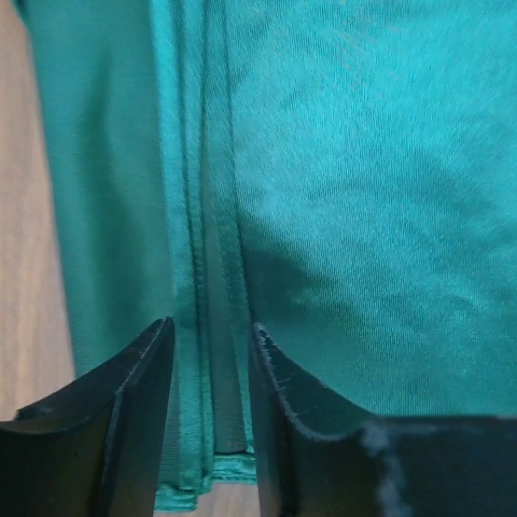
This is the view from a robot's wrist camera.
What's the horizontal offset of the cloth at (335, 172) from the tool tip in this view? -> Right 4.2 cm.
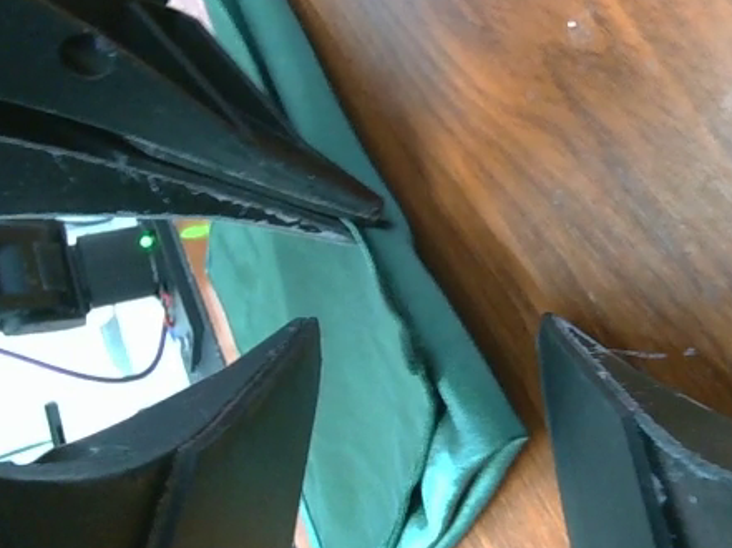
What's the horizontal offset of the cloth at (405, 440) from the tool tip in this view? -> Left 0.8 cm.
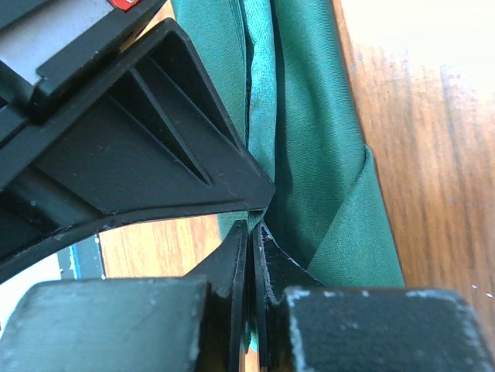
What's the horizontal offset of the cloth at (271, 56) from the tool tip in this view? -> Right 1.0 cm.
